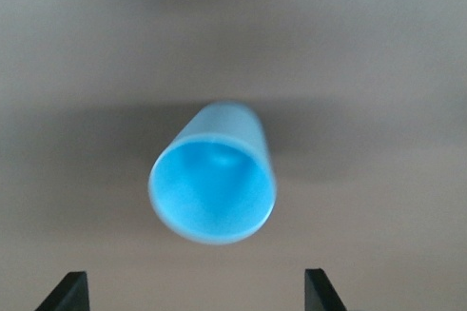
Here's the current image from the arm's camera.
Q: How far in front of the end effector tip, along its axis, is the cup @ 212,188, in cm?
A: 11.9
